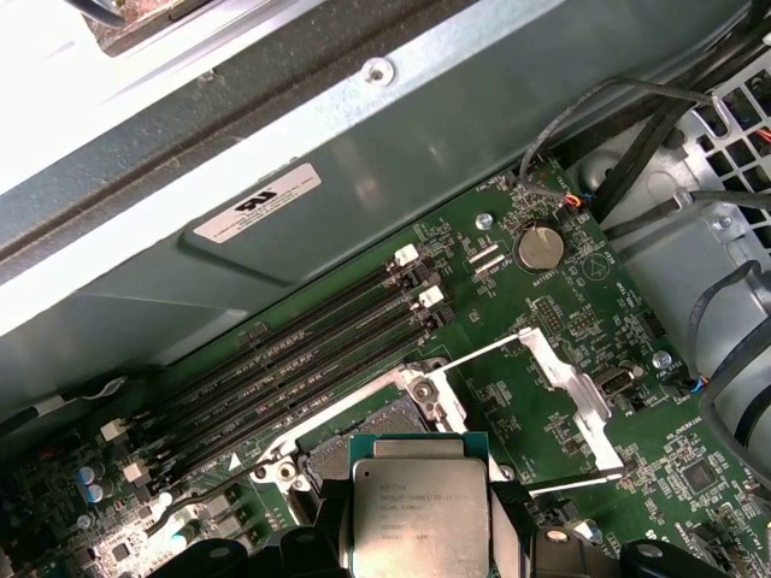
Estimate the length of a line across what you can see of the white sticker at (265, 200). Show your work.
Physical span ≈ 3.0 cm
Endpoints: (205, 237), (315, 171)
Span in the image = √((315 − 205)² + (237 − 171)²) = 128 px
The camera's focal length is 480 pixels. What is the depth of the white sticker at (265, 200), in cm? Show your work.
Depth = focal length × physical span ÷ span in the image = 480 × 3.0 ÷ 128 = 11.2 cm
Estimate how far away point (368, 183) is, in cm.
14.1
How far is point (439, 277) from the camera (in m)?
0.21
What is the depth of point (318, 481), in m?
0.21
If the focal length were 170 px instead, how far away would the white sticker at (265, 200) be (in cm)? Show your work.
Depth = focal length × physical span ÷ span in the image = 170 × 3.0 ÷ 128 = 4.0 cm
